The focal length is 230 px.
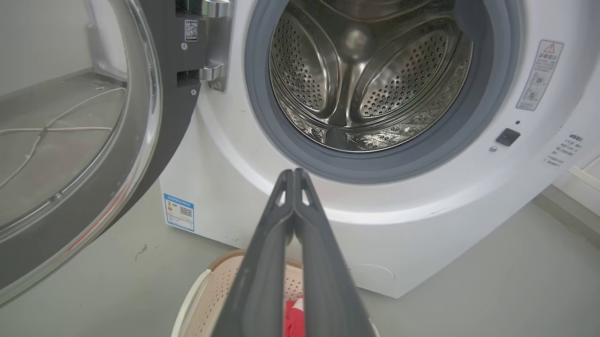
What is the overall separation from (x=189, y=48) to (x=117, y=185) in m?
0.162

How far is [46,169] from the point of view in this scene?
21.0 cm

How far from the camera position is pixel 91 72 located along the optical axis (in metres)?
0.179

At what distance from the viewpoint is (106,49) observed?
0.553 feet

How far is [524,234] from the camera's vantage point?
976mm

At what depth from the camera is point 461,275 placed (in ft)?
2.343

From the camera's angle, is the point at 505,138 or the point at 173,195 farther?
the point at 173,195

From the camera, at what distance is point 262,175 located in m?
0.431

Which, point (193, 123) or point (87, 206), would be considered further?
point (193, 123)

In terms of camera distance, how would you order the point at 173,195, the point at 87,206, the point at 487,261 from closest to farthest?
1. the point at 87,206
2. the point at 173,195
3. the point at 487,261

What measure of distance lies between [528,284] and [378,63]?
0.908 meters

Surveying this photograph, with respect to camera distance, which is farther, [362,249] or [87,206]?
[362,249]

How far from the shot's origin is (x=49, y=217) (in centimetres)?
20.4

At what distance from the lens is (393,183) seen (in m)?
0.392

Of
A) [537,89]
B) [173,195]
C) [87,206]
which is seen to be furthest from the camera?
[173,195]

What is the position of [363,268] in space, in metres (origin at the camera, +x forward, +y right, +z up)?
(0.519, 0.147, -0.239)

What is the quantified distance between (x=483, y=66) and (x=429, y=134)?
0.119 metres

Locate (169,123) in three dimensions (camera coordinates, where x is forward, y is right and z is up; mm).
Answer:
(284, -158, 49)

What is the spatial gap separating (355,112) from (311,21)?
28.4 centimetres

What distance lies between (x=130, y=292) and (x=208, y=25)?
0.522m

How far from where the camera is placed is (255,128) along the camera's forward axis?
14.85 inches

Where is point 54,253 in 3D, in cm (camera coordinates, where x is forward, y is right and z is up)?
(17.6, -19.6, -7.3)

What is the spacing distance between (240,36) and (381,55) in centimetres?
45.7
